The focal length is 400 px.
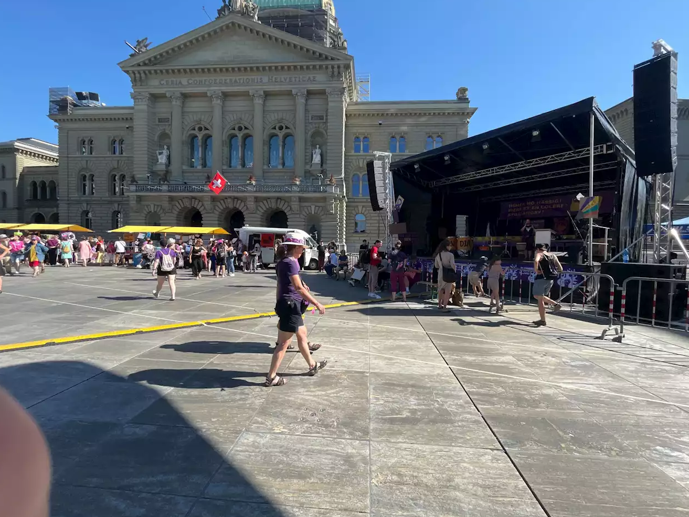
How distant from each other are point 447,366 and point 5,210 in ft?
216

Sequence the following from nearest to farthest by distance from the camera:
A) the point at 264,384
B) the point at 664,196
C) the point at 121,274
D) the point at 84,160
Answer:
the point at 264,384, the point at 664,196, the point at 121,274, the point at 84,160

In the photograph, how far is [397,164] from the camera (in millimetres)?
17703

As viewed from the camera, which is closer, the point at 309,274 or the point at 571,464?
the point at 571,464

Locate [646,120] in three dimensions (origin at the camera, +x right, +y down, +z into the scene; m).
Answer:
(6.86, -3.14, 9.07)

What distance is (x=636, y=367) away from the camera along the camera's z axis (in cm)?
586

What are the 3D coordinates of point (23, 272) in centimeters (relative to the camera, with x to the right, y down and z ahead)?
(-1467, 65, 1846)

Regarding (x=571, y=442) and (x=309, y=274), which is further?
(x=309, y=274)

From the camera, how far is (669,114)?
8701 mm

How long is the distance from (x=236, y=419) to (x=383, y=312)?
254 inches

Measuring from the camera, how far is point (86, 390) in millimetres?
4469

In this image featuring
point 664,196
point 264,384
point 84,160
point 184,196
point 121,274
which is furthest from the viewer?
point 84,160

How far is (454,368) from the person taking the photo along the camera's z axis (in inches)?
218

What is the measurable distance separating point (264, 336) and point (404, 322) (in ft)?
10.5

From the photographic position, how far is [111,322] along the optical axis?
7.88 m

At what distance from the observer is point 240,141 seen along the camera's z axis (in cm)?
4048

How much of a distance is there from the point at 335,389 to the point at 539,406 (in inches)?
87.6

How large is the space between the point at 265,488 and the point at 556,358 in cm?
509

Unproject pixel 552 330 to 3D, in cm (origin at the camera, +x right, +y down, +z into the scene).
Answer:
(430, 149, 825)

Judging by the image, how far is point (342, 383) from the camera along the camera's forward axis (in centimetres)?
485

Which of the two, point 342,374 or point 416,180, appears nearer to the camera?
point 342,374

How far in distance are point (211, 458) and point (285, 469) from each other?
0.61m

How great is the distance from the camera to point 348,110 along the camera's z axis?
43500mm
